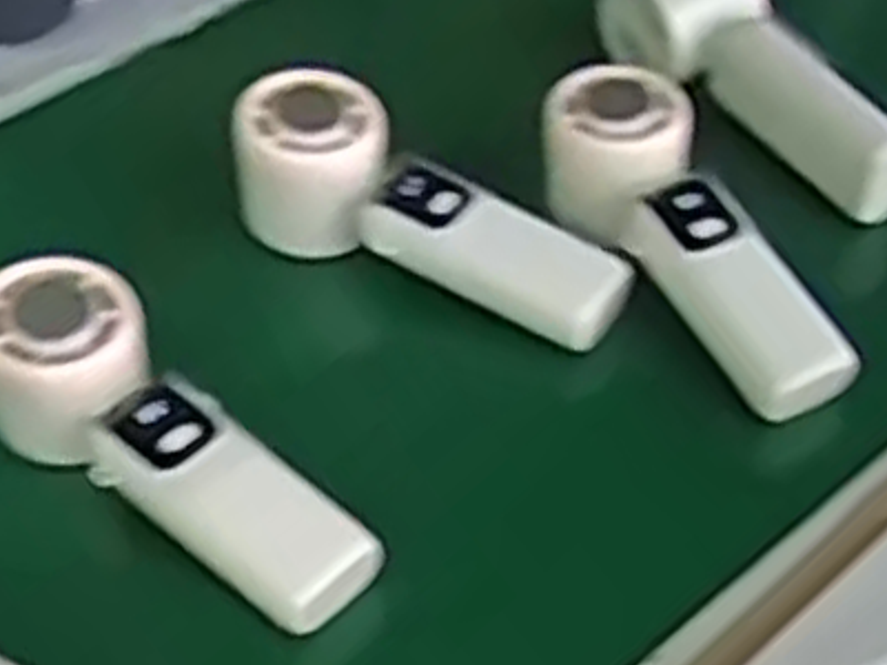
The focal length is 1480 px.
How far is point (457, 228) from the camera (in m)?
0.57
